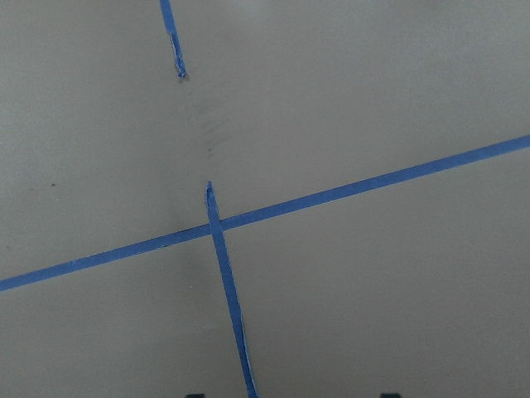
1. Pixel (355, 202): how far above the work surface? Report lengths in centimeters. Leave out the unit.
0.0
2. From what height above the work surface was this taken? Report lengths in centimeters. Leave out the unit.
33.5
